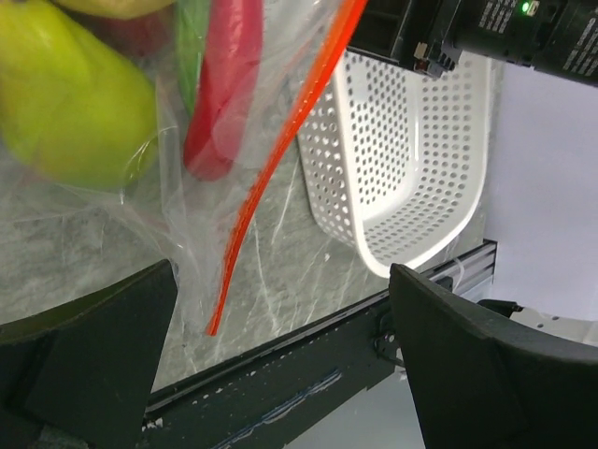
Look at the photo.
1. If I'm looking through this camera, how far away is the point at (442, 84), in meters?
0.439 meters
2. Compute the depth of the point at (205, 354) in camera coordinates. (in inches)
12.9 inches
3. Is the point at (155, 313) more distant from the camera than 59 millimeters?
yes
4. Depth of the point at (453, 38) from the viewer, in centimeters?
25.2 centimeters
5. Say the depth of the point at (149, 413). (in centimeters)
30.6 centimeters
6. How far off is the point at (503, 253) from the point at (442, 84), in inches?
17.3 inches
